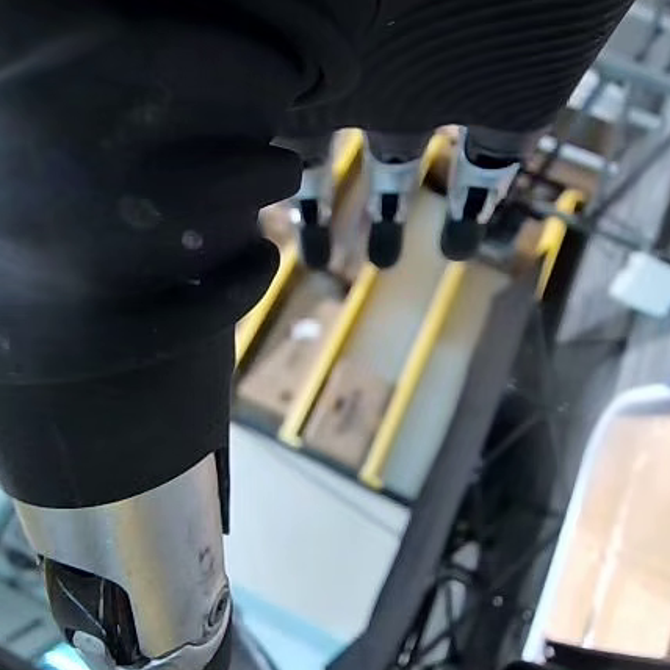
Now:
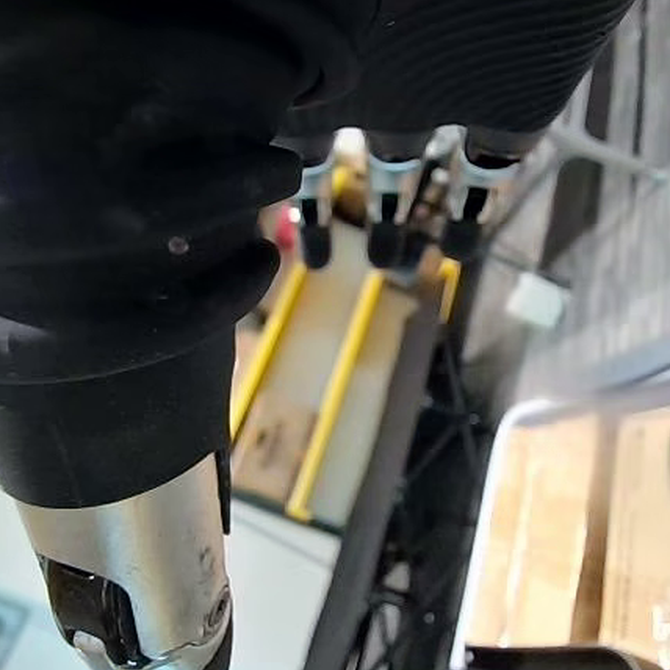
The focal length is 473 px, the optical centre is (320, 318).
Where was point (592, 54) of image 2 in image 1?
on the gripper
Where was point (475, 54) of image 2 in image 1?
on the gripper
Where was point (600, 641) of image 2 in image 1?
out of view
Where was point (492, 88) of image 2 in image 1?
on the gripper
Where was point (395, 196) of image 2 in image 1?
on the gripper
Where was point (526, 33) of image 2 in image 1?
on the gripper
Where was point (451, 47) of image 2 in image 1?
on the gripper
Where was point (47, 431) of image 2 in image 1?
on the gripper
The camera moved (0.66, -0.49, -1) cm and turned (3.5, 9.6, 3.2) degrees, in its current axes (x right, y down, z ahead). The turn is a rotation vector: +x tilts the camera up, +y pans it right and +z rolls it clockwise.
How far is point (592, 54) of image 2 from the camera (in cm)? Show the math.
In image 1: it moves with the camera, so can't triangulate
Estimated depth: about 7.0 cm
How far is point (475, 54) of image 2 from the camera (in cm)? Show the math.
In image 1: it moves with the camera, so can't triangulate
Estimated depth: about 6.7 cm
